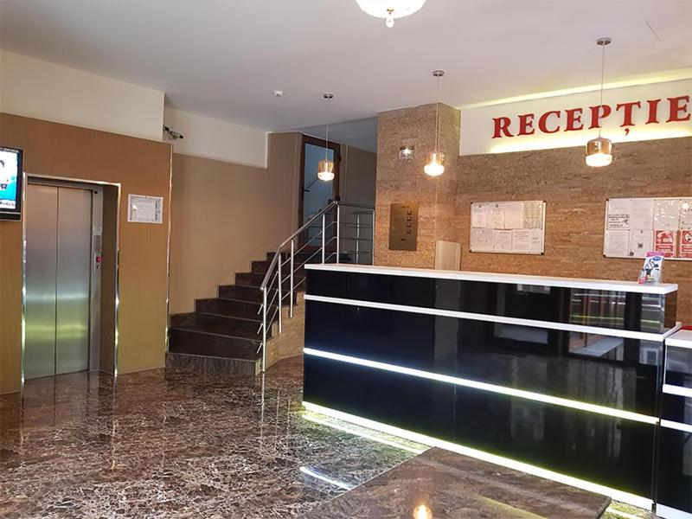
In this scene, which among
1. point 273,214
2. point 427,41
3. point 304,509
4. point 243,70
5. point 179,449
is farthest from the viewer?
point 273,214

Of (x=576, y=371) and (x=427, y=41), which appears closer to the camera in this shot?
(x=576, y=371)

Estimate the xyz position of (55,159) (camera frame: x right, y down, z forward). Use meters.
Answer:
(-2.99, -1.03, 5.37)

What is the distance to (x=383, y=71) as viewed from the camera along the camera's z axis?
5336mm

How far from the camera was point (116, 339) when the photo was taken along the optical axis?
19.6ft

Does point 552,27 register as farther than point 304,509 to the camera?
Yes

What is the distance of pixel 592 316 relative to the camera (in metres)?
3.24

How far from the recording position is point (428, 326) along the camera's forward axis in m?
3.97

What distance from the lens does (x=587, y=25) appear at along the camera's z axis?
164 inches

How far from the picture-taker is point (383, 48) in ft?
15.5

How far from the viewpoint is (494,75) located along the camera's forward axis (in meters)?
5.41

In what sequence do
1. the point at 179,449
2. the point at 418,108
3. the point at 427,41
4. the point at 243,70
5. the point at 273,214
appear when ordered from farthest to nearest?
the point at 273,214
the point at 418,108
the point at 243,70
the point at 427,41
the point at 179,449

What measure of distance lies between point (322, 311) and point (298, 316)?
2548 mm

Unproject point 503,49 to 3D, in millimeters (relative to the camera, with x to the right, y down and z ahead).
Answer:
(1425, -1894, 4703)

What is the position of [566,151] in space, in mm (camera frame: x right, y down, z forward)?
(2504, -1225, 5926)

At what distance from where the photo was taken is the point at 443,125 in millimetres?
6445

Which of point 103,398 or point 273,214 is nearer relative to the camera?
point 103,398

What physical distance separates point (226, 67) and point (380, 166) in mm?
2392

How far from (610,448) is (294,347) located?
15.1ft

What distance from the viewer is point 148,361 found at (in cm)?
631

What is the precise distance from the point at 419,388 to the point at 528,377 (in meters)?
0.86

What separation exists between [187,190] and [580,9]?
17.5ft

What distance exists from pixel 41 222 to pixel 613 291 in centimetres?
556
